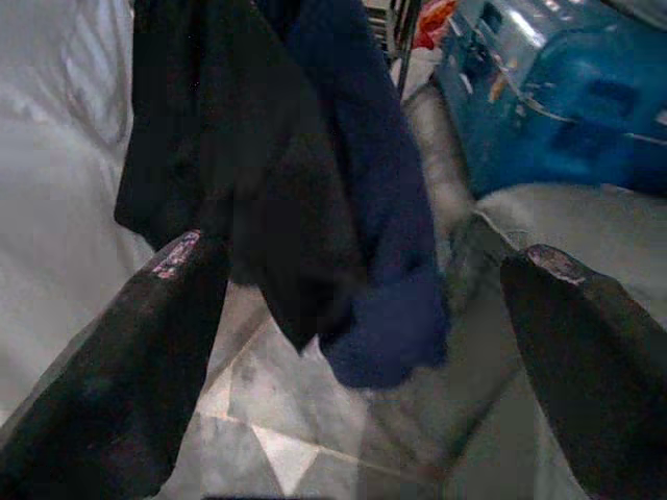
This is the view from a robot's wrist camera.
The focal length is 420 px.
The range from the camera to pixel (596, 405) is 72 millimetres.
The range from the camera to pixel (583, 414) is 75 millimetres.
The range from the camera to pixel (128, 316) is 65 millimetres.
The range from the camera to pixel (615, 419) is 68 millimetres.
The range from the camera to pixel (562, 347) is 79 millimetres.
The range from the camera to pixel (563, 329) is 78 millimetres.
